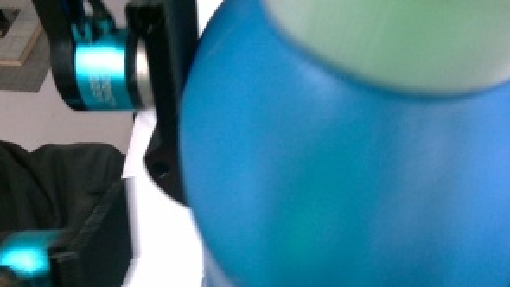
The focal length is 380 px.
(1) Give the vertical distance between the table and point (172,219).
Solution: 0mm
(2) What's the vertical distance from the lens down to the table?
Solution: 306mm
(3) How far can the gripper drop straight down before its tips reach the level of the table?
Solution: 207mm
